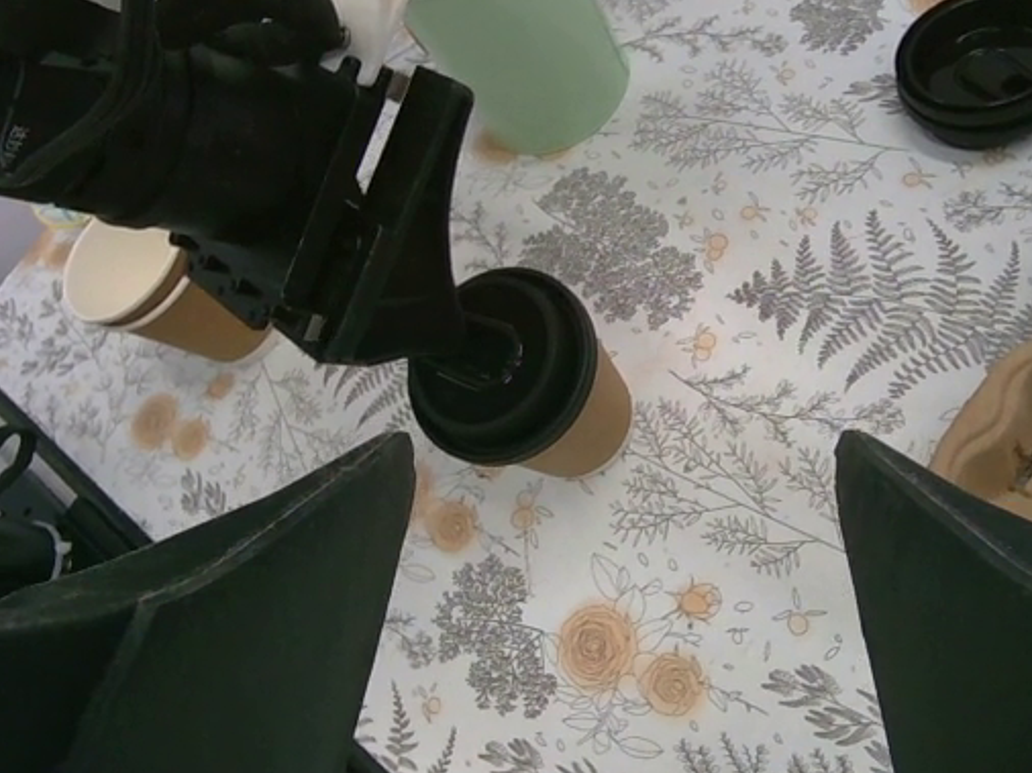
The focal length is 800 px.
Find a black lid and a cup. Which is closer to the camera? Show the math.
Black lid: pixel (992, 58), depth ≈ 41.3 cm
Cup: pixel (557, 419), depth ≈ 33.3 cm
Depths: 33.3 < 41.3
Closer to the camera: cup
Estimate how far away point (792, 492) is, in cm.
38.4
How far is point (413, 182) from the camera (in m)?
0.255
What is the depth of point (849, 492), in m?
0.139
